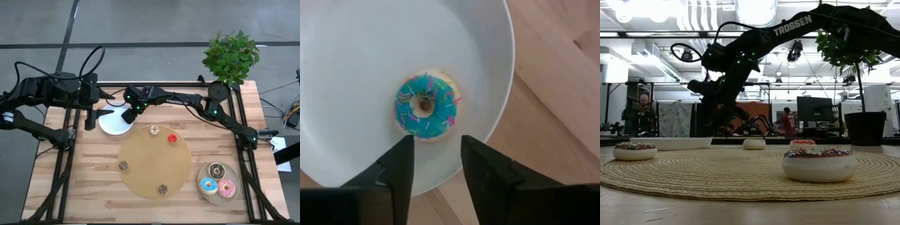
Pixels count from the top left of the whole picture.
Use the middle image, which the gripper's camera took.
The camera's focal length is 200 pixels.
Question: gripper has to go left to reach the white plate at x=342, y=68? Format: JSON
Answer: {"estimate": true}

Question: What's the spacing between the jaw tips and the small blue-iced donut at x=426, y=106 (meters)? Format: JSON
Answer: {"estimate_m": 0.037}

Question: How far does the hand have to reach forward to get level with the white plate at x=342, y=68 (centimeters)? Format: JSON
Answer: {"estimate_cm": 8.3}

